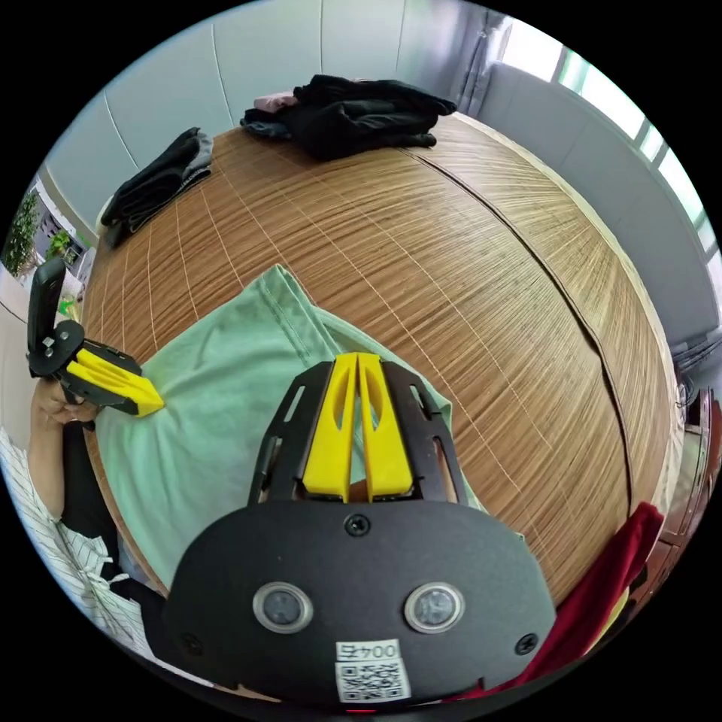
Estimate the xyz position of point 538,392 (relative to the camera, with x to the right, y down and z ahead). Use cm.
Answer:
(25.2, 3.6, 23.0)

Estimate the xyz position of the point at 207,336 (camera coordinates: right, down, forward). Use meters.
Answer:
(-0.187, -0.038, 0.211)

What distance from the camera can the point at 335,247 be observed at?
0.843ft

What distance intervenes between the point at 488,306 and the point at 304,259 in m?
0.260

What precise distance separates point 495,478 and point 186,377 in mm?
394

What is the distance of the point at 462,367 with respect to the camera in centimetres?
23.0

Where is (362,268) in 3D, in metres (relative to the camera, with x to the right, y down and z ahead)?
(0.002, -0.127, 0.251)

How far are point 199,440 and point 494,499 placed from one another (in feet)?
1.183

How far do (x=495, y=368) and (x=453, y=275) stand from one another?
138mm

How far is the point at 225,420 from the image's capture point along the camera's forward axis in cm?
19.4

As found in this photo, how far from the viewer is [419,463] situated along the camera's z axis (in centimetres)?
6.5

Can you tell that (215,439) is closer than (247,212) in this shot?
Yes

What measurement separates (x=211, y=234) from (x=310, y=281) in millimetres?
228

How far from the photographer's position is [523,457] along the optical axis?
21.1 cm

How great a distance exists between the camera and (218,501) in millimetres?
174

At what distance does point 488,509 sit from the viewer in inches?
7.66

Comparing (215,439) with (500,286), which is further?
(500,286)

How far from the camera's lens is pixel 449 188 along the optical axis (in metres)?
0.312

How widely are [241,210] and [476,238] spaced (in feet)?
1.354

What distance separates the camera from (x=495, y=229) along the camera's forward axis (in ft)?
0.961
